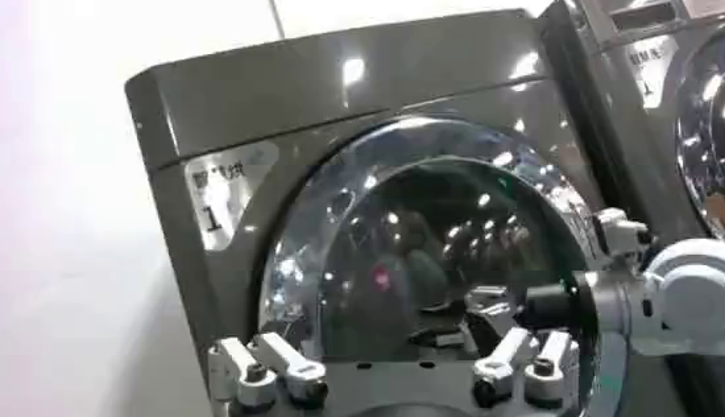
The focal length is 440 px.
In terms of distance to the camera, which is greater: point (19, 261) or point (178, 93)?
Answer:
point (19, 261)
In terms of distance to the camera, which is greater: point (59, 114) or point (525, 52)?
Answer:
point (59, 114)
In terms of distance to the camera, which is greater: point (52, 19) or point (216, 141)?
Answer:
point (52, 19)
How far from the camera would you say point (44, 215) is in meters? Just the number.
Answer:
1.147
